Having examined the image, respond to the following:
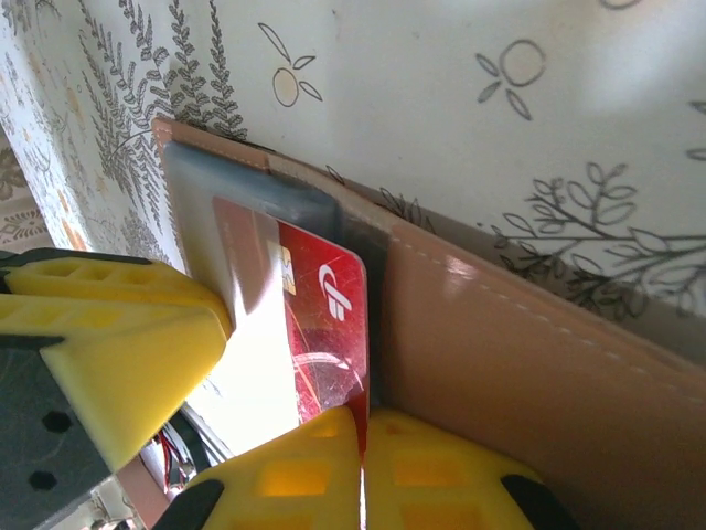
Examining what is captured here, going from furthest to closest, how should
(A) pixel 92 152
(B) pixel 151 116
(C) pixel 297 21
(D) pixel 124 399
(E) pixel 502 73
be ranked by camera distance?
(A) pixel 92 152 > (B) pixel 151 116 > (D) pixel 124 399 > (C) pixel 297 21 > (E) pixel 502 73

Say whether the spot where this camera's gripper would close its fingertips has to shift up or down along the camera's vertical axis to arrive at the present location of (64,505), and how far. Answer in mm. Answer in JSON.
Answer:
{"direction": "down", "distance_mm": 22}

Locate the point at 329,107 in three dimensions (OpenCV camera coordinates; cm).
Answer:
(-0.5, -3.0, 8.4)

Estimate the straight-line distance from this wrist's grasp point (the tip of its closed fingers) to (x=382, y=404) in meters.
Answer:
0.007

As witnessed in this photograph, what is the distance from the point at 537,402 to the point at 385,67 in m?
0.058

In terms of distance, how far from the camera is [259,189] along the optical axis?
0.307ft

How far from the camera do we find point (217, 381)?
0.678ft

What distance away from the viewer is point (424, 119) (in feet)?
0.226

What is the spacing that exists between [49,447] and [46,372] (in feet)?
0.065

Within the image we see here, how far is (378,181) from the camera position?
0.082 m

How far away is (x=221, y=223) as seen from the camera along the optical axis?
4.42 inches

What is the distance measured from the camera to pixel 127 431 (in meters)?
0.103

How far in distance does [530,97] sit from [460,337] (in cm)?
3.8

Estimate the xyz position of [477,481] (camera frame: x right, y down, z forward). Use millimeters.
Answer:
(17, 31, 61)

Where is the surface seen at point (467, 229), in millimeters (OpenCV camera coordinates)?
(18, -6, 71)

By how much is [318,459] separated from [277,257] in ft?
0.144

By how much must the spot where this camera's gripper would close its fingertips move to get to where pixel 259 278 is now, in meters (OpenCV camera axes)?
(-0.025, -0.032, 0.013)

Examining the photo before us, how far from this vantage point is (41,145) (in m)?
0.323

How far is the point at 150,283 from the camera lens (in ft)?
0.427

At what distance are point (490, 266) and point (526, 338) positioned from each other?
12 millimetres

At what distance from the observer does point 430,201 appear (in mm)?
74

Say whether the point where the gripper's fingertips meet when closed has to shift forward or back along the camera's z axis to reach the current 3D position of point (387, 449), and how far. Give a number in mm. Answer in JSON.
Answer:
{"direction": "back", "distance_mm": 22}

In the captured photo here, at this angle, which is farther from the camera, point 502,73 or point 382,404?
point 382,404

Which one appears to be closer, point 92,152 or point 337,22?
point 337,22

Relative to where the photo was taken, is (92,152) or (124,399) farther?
(92,152)

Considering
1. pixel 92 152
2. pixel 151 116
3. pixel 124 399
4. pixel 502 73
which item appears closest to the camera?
pixel 502 73

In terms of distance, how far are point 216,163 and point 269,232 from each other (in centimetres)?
3.0
